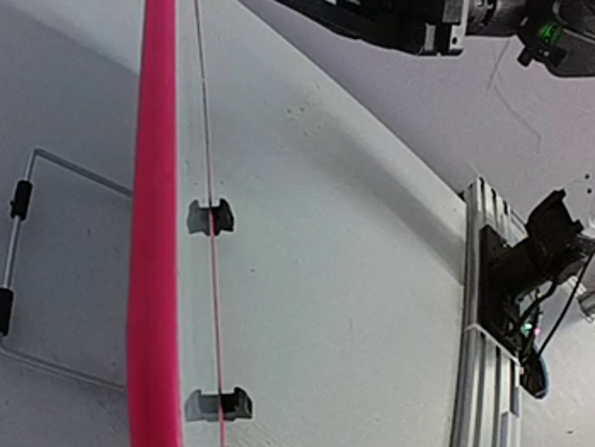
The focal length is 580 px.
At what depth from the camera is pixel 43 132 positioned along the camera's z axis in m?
0.409

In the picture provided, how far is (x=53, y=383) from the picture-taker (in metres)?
0.310

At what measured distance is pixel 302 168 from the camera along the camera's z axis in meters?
0.607

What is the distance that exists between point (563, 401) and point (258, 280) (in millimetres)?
494

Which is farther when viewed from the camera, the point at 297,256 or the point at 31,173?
the point at 297,256

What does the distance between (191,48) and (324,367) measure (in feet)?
1.200

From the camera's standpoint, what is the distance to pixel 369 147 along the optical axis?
2.412 ft

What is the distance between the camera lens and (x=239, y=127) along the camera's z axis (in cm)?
57.6

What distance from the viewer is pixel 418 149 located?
86.1 centimetres

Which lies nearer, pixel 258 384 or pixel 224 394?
pixel 224 394

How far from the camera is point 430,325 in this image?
600 mm

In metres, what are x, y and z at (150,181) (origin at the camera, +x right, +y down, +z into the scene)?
(-0.019, -0.005, 0.074)

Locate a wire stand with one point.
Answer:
(12, 246)

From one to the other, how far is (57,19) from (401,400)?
1.559ft

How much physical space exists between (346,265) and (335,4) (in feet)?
1.006

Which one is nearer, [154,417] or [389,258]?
[154,417]

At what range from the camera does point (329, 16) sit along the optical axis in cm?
30.1

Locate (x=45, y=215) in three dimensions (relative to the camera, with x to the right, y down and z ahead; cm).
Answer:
(-17.1, -0.5, 36.9)
